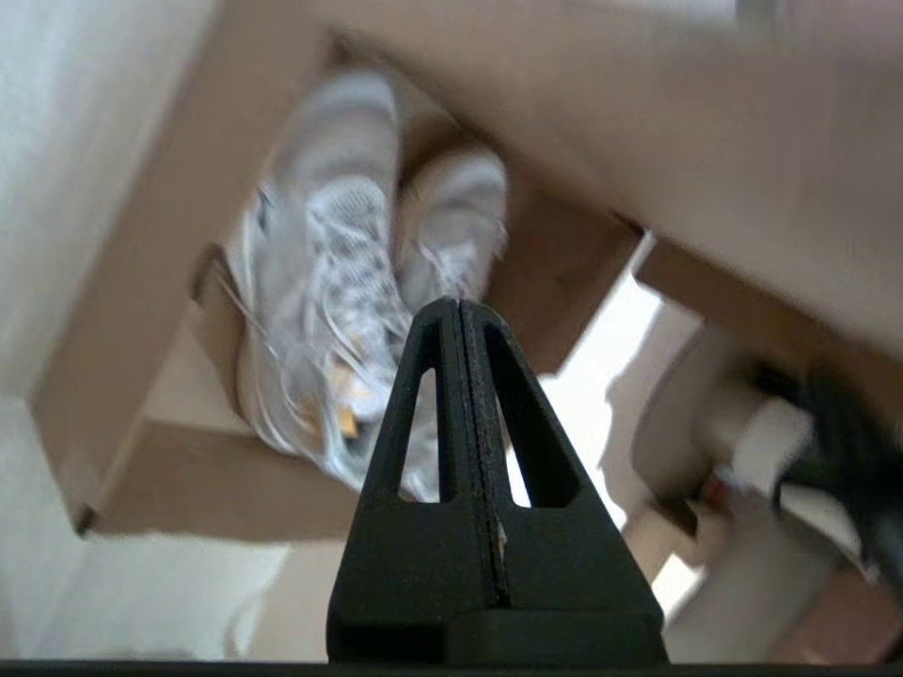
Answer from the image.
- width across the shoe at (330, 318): 10 cm
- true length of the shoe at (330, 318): 24 cm
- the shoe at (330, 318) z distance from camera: 39 cm
